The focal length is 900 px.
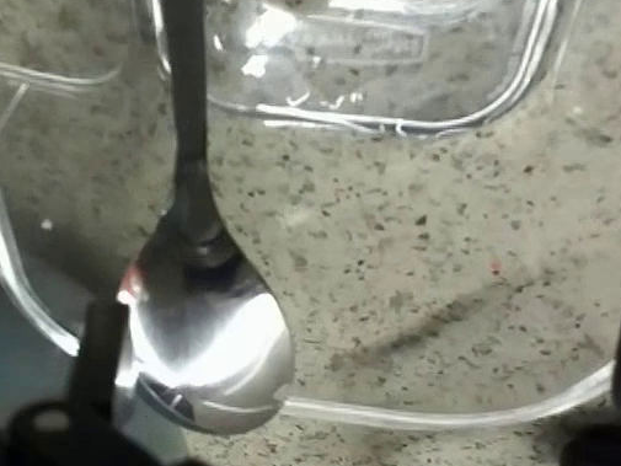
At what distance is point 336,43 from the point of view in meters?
0.230

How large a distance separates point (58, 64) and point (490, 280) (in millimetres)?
148

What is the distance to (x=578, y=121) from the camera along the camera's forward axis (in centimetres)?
24.3

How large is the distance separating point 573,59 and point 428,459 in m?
0.205

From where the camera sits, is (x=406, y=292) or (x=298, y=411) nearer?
(x=406, y=292)

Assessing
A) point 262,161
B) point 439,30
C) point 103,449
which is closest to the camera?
point 103,449

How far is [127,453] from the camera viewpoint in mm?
107

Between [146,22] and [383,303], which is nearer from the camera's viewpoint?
[146,22]

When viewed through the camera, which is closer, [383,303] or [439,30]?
[439,30]

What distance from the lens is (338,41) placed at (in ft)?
0.754

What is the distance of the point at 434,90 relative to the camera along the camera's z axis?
0.239 metres

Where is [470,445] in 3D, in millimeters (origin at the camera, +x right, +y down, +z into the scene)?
(63, 86, 370)

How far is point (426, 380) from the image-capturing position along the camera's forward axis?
0.338 meters

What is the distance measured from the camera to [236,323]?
19.0cm

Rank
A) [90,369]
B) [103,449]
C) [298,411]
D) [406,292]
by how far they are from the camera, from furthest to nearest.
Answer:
[298,411], [406,292], [90,369], [103,449]

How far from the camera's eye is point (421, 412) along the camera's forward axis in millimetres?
355

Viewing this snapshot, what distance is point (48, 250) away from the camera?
0.302 meters

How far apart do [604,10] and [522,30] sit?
0.018 metres

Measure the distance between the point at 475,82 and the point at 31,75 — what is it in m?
0.120

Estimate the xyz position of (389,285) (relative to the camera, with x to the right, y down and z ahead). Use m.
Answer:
(0.025, 0.017, 0.300)

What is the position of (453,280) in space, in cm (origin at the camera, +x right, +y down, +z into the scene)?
(4.5, 1.5, 29.4)

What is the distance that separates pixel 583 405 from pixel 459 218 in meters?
0.108

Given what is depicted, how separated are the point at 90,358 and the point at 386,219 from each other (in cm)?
15.7
